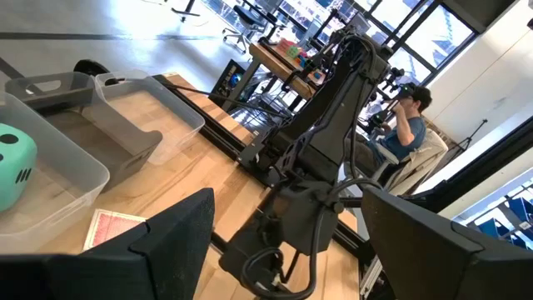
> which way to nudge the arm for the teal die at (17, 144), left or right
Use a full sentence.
The teal die at (17, 144) lies to the gripper's left.
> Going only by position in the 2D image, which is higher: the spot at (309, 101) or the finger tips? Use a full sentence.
The spot at (309, 101) is higher in the 2D image.
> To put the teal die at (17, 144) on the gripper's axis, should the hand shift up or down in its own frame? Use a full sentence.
For pointing at the teal die at (17, 144), the required vertical shift in the tool frame is down.
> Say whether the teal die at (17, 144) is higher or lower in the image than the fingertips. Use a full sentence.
The teal die at (17, 144) is higher in the image.
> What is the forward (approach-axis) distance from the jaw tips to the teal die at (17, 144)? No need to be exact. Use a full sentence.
Measured along the approach axis, the fingertips are short of the teal die at (17, 144) by 0.20 m.
